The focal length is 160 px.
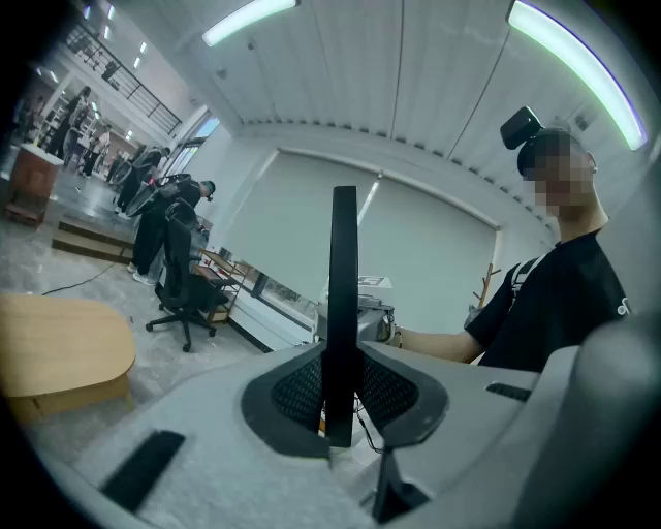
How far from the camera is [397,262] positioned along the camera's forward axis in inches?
67.96

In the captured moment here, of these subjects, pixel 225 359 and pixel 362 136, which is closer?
pixel 225 359

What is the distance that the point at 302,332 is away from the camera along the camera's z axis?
1656mm

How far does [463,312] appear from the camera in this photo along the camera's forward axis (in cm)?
153.7

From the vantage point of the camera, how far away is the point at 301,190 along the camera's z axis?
2.036m

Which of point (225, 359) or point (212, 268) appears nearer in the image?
point (225, 359)

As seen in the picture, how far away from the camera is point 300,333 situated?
5.304ft

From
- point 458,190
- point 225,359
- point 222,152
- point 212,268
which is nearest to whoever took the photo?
point 225,359

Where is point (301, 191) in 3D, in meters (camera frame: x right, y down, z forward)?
(-0.471, -1.014, 2.034)

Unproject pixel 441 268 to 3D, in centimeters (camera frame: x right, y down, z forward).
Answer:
(126.6, 4.6, 164.5)

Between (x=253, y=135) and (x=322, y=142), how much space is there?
1.488 m

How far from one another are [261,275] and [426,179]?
2.412 meters

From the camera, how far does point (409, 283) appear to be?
1677 mm

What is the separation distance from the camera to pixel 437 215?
5.654 feet

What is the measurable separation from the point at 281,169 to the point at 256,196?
1.871 ft

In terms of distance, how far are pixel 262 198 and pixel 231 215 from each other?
547mm

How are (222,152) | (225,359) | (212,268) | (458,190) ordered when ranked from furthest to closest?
(222,152), (212,268), (458,190), (225,359)

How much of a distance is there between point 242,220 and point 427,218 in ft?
8.426

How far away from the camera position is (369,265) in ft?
5.795

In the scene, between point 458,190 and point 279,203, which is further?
point 279,203

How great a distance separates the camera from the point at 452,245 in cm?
165.5

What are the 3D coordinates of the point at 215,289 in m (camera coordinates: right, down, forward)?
(-0.974, 0.209, 1.084)

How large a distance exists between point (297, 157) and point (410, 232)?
201.8 centimetres
